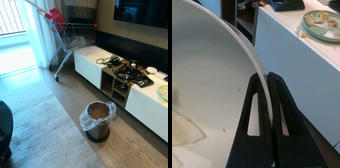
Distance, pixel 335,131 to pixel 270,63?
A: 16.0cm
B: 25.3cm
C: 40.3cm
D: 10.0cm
C
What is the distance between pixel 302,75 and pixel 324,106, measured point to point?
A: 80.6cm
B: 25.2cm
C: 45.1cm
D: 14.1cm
D
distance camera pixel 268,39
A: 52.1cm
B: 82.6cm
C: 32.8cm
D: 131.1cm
B
